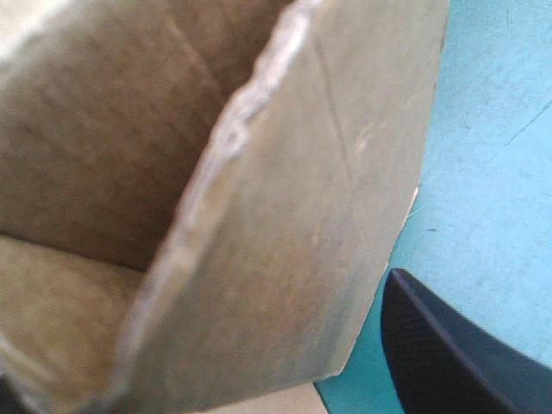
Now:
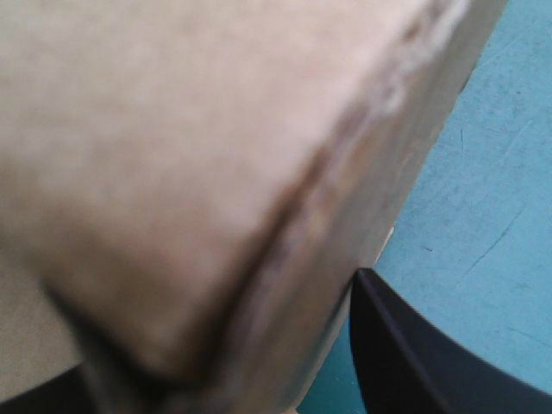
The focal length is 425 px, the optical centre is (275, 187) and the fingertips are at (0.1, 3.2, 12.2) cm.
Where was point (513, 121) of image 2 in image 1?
out of view
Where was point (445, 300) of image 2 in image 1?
[482, 172]
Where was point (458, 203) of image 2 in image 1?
[500, 81]
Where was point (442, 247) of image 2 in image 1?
[482, 124]
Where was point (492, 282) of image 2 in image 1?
[532, 153]
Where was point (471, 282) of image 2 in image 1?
[509, 154]
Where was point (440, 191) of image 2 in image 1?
[482, 71]
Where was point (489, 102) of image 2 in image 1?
out of view
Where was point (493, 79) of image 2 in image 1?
out of view
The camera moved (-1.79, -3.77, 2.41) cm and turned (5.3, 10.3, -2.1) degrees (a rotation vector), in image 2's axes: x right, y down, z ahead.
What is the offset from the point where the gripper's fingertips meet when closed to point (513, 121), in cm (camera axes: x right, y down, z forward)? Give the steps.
Match in image 1: out of view, so can't triangulate
Depth by eye ~ 23.5 cm
Right of the camera ~ 13.0 cm
Down from the camera ~ -3.6 cm
From the fingertips = (right, down, depth) - fingertips = (13.0, -3.6, 23.5) - (0.1, 3.2, 12.2) = (12.9, -6.8, 11.3) cm
If I closed now, would that point be between the fingertips? no
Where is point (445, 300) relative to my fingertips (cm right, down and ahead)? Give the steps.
Match in image 1: (482, 172)
Lens distortion: small
Without the rotation = (482, 172) rotated by (-5.3, -10.3, 2.1) degrees = (394, 217)
Shift in y = 217 - 300 = -83 px
Pixels from centre = 217 - 187 = 30 px
Depth = (focal length * move down - pixels from centre * move ahead) / shift = (425 * (-3.77) - 30 * 2.41) / (-83) = (-1602.25 - 72.3) / (-83) = -1674.55 / (-83) = 20.2 cm
Right of the camera = (x - centre x) * depth / focal length = (445 - 275) * 20.2 / 425 = 8.1 cm
Down from the camera = (y - centre y) * depth / focal length = (300 - 187) * 20.2 / 425 = 5.4 cm
From the fingertips = (right, down, depth) - fingertips = (8.1, 5.4, 20.2) - (0.1, 3.2, 12.2) = (8.0, 2.2, 8.0) cm
If I closed now, would that point be between the fingertips? no
